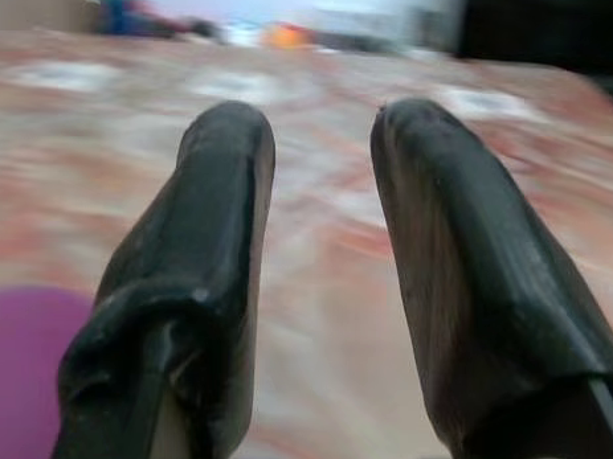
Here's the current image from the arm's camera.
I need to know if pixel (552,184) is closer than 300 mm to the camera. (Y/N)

N.

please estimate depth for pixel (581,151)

502 mm.

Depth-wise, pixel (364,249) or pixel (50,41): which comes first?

Pixel (364,249).

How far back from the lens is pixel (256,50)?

826 mm.

